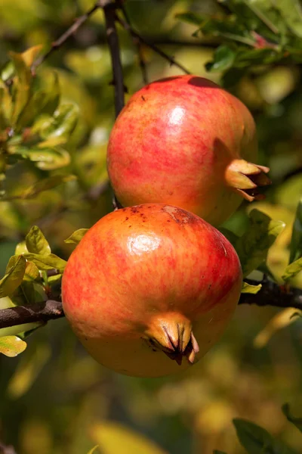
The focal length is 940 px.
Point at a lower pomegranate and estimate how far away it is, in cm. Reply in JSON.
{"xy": [151, 289], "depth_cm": 43.6}
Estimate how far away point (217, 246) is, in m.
0.45
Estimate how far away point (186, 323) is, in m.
0.45
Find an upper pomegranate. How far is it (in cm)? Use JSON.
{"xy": [186, 148], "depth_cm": 48.1}
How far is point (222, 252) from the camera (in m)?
0.45
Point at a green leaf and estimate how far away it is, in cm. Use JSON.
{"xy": [257, 240], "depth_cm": 52.0}
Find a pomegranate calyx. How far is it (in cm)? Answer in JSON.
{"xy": [174, 339], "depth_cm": 43.4}
